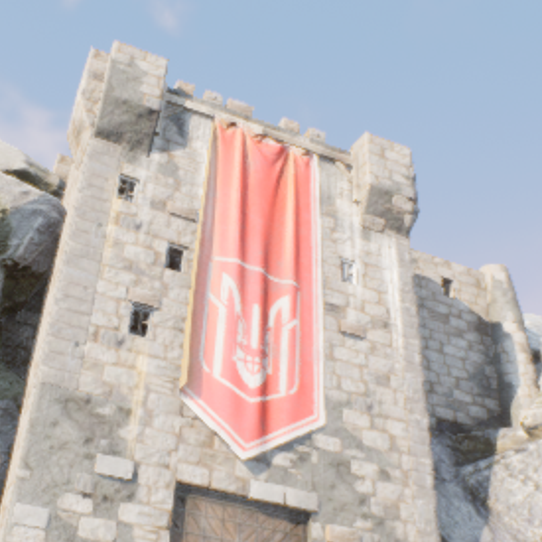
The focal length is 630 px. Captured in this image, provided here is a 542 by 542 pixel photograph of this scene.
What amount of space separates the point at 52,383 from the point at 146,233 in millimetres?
4368

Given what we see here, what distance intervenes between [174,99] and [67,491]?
34.3ft

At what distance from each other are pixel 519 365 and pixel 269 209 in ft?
34.8

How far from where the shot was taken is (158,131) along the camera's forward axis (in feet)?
52.2

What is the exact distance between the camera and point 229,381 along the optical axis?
521 inches

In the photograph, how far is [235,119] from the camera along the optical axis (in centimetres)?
1747

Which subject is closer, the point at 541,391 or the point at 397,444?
the point at 397,444

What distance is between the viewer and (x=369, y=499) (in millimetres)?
13852

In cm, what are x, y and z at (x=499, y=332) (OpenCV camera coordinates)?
(722, 210, 2279)

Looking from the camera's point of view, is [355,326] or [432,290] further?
[432,290]

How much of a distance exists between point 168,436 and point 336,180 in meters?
9.17

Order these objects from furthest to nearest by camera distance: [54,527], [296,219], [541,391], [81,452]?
[541,391] > [296,219] > [81,452] > [54,527]

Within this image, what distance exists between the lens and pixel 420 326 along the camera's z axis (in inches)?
850

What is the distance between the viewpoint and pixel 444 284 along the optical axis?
2367 cm

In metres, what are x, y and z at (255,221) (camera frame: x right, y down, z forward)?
(-0.49, -1.18, 15.86)

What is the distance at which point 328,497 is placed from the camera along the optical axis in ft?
43.9

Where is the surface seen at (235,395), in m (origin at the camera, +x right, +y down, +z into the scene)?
(-0.79, 2.61, 13.16)

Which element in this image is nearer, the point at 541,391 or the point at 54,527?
the point at 54,527

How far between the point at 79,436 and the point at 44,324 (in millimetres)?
3157

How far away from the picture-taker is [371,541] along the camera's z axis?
13388 millimetres

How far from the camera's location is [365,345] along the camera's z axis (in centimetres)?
1591

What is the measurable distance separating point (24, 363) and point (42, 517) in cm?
508

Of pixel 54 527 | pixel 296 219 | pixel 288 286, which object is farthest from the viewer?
pixel 296 219
